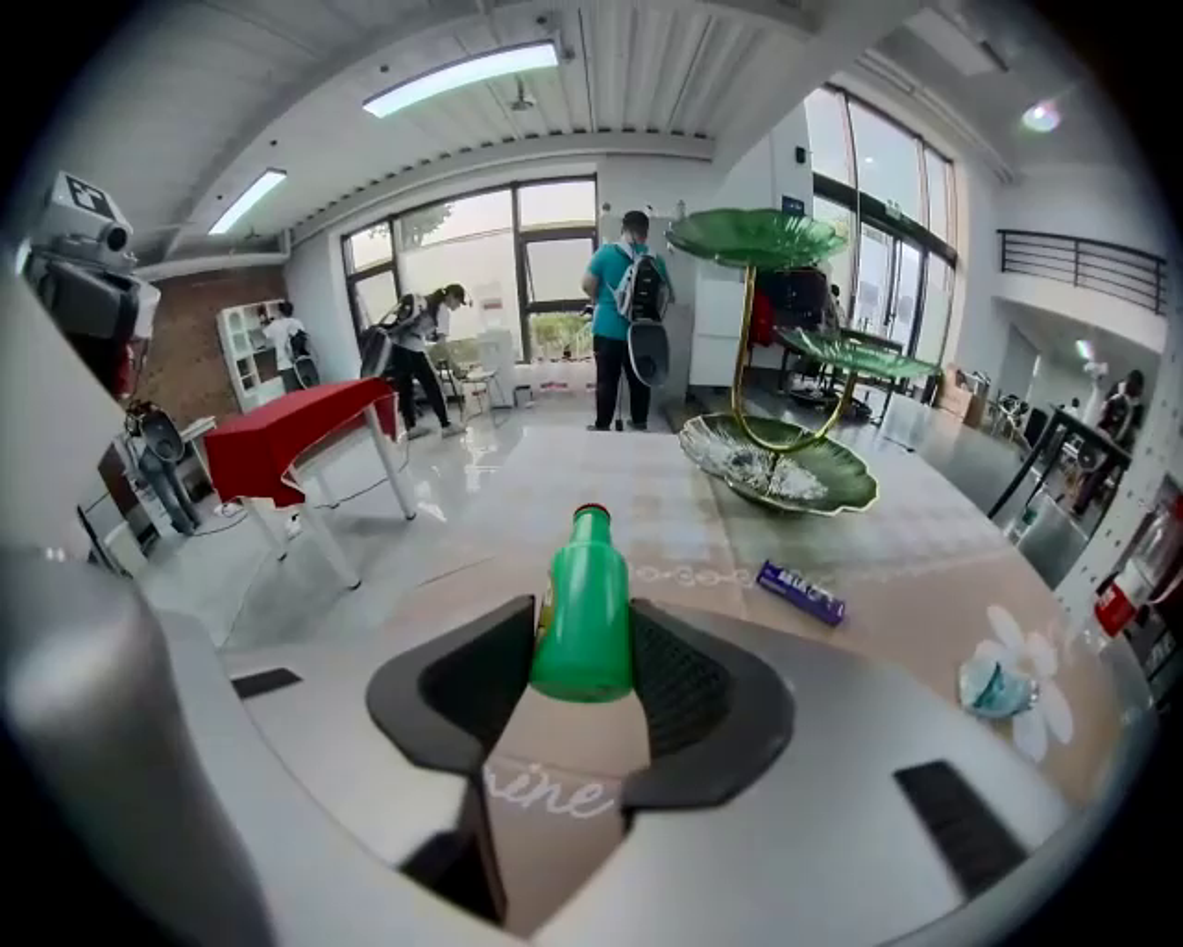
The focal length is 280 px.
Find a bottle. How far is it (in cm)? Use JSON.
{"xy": [585, 574], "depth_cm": 10.2}
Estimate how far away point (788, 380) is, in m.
2.718
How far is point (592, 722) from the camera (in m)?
0.125
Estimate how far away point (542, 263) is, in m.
2.833
